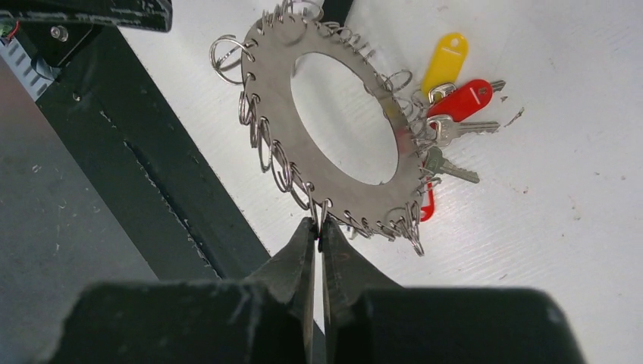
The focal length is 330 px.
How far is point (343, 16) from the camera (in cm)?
24.5
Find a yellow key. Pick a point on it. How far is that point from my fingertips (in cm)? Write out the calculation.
Where the fingertips would meet: pixel (317, 220), depth ≈ 14.9 cm
Yellow key: pixel (452, 49), depth ≈ 23.5 cm
Ahead = object depth − fingertip depth = 23.5 − 14.9 = 8.6 cm
Right of the fingertips ≈ 9.7 cm
Down from the fingertips ≈ -11.2 cm
Straight-line distance = √(ahead² + right² + down²) = √(8.6² + 9.7² + (-11.2)²) = 17.1 cm
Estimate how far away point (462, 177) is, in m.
0.254
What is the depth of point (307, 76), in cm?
26.3
